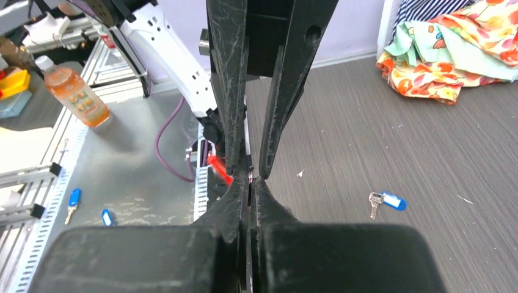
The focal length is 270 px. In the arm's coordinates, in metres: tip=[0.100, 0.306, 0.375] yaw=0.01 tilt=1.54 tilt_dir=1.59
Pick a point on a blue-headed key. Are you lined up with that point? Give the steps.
Blue-headed key: pixel (385, 200)
Where the gripper would land if it went straight down: below the picture
Gap right in the picture: about 0.188 m
Gap up in the picture: about 0.145 m
Picture right, in the arm's axes = (cos(yaw), sin(yaw)) = (cos(0.01), sin(0.01)) = (1.000, 0.010)
Picture up, in the arm's axes = (-sin(yaw), cos(yaw)) = (-0.010, 1.000)
Move = gap right * picture right + gap up * picture up = 0.188 * (1.000, 0.010) + 0.145 * (-0.010, 1.000) = (0.187, 0.147) m
New position = tip + move = (0.100, 0.306) + (0.187, 0.147) = (0.287, 0.453) m
Length of the move = sqrt(0.187^2 + 0.147^2) = 0.238 m
Lined up (within 0.02 m)? 0.238 >= 0.02, so no
